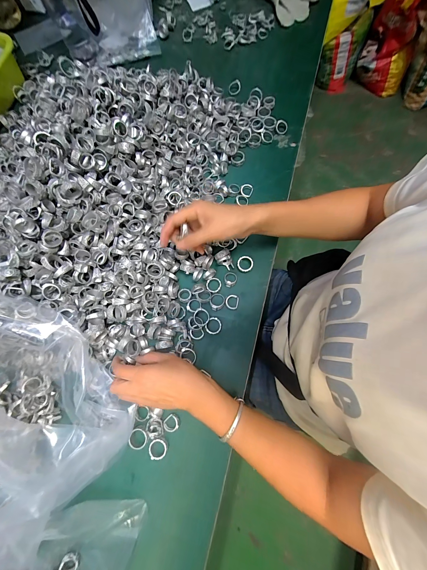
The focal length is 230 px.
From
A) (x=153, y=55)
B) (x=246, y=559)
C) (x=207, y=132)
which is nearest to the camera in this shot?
(x=207, y=132)

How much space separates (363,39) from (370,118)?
36.4 centimetres

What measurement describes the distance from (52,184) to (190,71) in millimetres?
376

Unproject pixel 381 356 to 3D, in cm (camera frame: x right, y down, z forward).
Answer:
(13.9, 5.9, 19.3)

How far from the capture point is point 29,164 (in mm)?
334

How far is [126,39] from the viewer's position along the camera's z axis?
536 millimetres

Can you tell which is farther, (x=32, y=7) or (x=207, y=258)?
(x=32, y=7)

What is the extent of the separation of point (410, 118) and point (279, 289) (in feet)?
5.028

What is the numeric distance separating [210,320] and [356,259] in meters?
0.223

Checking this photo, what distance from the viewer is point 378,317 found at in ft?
0.690

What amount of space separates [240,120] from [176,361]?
469 mm

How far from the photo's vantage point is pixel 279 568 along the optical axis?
0.894 metres

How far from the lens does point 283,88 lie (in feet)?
1.752

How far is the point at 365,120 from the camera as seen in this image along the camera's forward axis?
1.323 m

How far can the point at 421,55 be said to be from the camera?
1.177 meters

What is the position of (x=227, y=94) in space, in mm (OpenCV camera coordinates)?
(31, -410, 504)

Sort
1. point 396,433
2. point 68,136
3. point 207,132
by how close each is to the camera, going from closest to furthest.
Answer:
point 396,433 < point 68,136 < point 207,132

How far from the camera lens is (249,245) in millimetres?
404

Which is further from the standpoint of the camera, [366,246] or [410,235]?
[366,246]

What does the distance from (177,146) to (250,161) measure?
0.142 meters

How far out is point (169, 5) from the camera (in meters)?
0.573

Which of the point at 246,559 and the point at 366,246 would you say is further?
the point at 246,559

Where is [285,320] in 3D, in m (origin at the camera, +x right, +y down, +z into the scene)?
(0.146, 0.072, 0.472)
